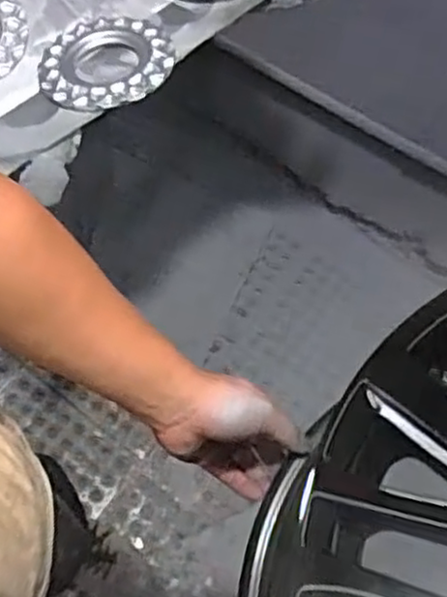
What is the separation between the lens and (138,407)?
1.855 ft

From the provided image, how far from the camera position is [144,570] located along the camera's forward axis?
1306 millimetres

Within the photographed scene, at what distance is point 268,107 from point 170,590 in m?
0.959

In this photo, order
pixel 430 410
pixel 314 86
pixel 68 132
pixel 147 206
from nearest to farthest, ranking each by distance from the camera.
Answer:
pixel 430 410, pixel 68 132, pixel 314 86, pixel 147 206

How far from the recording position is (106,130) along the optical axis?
1.572 meters

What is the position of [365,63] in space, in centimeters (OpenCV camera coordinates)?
(25.8, -43.2, 131.3)

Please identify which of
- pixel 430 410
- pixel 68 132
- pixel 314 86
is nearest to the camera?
pixel 430 410

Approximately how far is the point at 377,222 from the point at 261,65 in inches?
17.32

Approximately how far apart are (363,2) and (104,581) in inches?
43.89

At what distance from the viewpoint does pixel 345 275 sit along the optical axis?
1.620 metres

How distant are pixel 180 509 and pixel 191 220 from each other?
2.056 feet

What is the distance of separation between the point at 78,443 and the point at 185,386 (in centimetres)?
89.5

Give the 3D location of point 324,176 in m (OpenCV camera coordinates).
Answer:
(0.221, -0.272, 1.594)

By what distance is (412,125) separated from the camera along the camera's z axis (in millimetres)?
1337

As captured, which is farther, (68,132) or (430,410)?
(68,132)

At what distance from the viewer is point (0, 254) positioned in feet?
1.467

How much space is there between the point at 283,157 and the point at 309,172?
0.224 feet

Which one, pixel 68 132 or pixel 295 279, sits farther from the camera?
pixel 295 279

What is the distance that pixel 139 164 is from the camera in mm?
1607

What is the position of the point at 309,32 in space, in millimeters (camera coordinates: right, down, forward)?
(159, -498, 1323)

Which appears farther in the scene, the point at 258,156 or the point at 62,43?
the point at 258,156

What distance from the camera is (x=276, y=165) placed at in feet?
5.399

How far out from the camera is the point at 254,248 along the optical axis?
1.631 m
